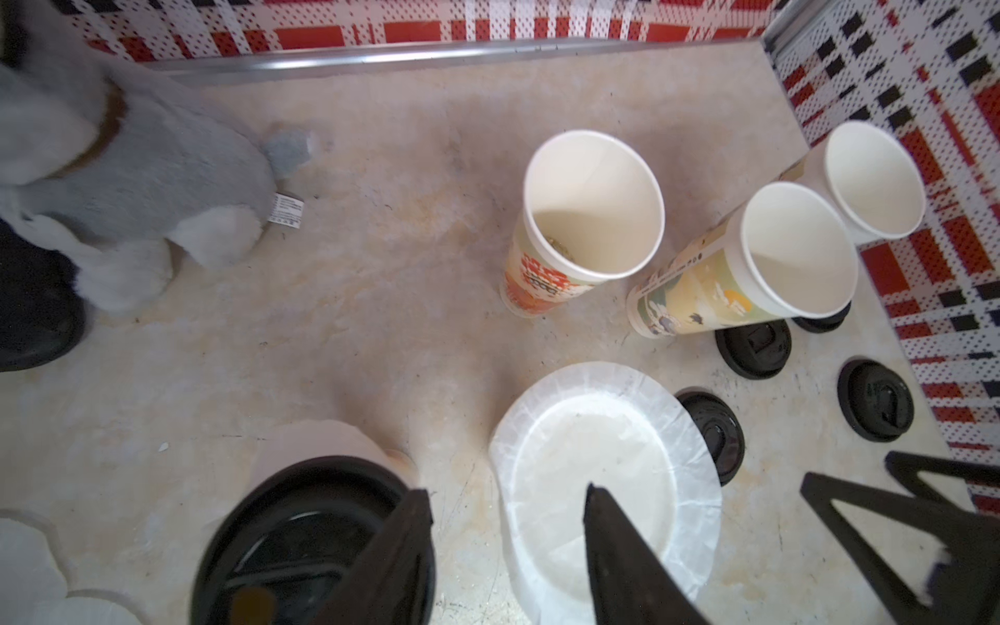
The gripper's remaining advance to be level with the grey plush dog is 17.1 cm.
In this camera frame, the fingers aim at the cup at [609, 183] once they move up.
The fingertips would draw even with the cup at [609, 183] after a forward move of 18.8 cm.
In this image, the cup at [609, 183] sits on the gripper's right.
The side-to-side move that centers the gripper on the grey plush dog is 23.5 cm to the left.
